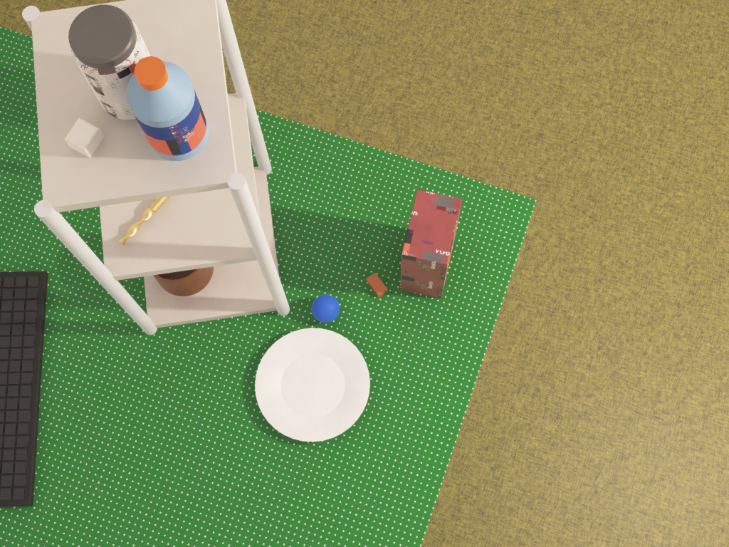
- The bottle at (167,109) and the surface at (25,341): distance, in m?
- 0.73 metres
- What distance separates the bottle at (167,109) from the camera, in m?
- 1.07 metres
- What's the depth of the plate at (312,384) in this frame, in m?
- 1.65 metres
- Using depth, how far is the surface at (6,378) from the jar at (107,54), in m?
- 0.75 metres
